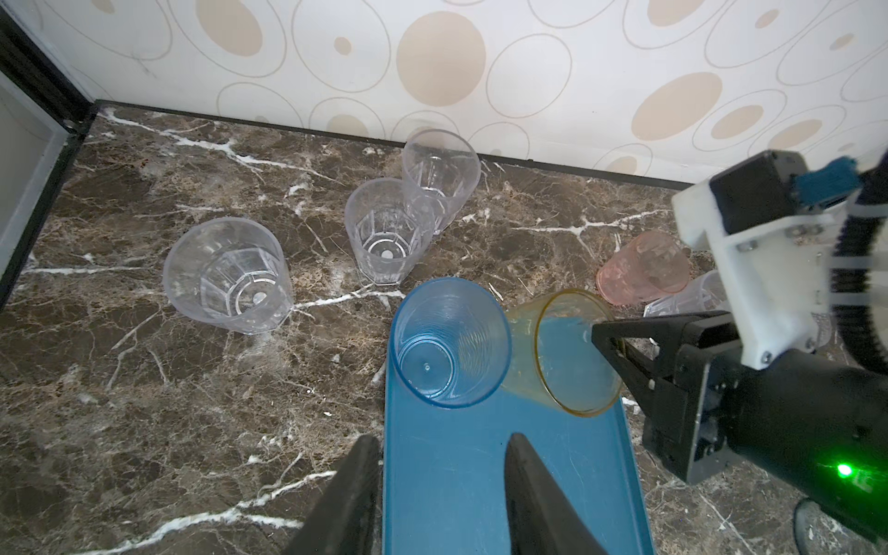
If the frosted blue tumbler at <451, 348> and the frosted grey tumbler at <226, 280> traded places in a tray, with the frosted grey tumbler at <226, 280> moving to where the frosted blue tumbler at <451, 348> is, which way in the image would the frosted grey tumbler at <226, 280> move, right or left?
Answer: Right
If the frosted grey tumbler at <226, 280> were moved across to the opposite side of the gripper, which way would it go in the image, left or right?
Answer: Right
